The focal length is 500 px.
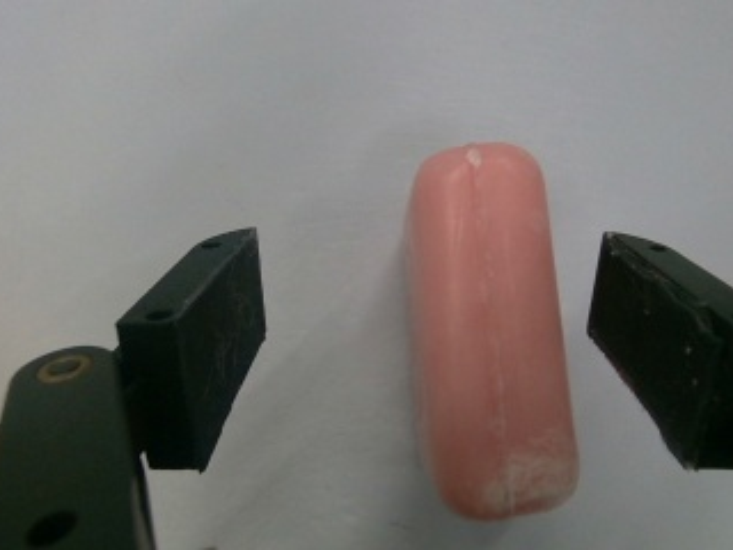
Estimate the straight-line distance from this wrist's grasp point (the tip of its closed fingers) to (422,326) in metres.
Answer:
0.016

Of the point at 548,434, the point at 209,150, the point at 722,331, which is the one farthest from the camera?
the point at 209,150

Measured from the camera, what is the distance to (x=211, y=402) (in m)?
0.084

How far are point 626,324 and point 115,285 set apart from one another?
144 millimetres

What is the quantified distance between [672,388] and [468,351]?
36mm

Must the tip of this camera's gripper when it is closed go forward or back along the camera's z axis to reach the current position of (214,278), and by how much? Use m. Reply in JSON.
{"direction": "back", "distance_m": 0.020}

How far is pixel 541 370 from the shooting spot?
0.316 ft

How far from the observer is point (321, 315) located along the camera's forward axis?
15.4 centimetres

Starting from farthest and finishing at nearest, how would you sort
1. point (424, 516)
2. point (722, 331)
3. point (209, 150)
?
point (209, 150)
point (424, 516)
point (722, 331)

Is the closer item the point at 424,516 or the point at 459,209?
the point at 459,209

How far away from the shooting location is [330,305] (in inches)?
6.09

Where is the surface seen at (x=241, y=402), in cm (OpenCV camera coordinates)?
(-3.7, 3.8, 15.0)

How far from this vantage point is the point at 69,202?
16.4 cm

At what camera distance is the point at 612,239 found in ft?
0.327

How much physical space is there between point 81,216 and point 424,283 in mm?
119

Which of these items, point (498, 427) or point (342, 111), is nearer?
point (498, 427)

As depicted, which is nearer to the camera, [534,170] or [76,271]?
[534,170]

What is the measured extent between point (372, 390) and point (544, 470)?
0.065m

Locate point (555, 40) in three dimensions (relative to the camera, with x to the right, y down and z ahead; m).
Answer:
(0.067, -0.083, 0.171)

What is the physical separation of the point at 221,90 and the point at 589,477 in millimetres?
170

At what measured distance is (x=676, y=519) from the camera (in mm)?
138

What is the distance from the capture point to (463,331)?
99 millimetres

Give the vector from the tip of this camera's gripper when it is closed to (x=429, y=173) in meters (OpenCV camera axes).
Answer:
(0.003, -0.018, 0.002)

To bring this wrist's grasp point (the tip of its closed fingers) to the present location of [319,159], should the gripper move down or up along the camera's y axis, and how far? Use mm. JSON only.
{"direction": "up", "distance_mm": 33}

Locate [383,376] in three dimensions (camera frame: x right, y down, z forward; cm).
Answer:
(0.5, 3.1, 15.0)

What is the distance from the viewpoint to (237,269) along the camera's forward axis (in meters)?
0.096

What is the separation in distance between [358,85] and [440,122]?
0.031m
